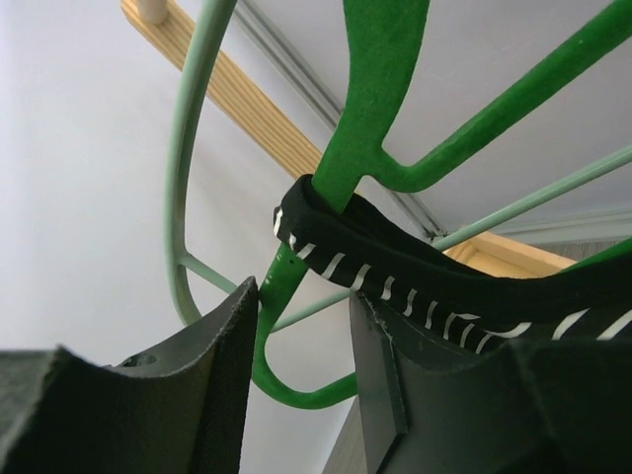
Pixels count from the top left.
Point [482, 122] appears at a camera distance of 106 millimetres.
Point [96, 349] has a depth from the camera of 439 millimetres.
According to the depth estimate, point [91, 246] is 448 millimetres from the camera.
